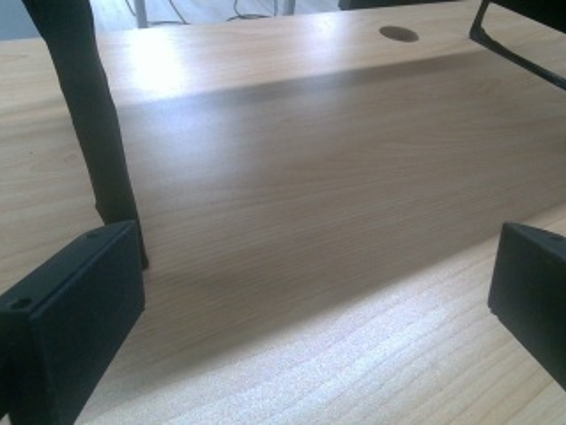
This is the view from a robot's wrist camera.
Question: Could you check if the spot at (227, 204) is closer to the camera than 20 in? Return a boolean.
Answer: true

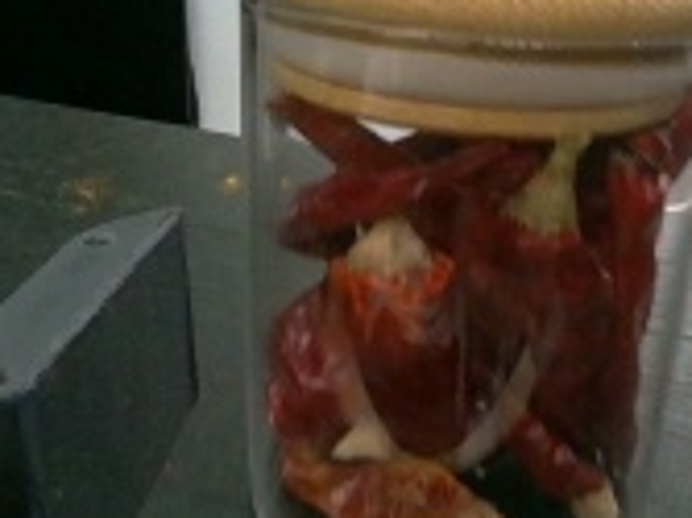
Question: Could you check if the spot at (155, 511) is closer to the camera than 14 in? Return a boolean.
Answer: true

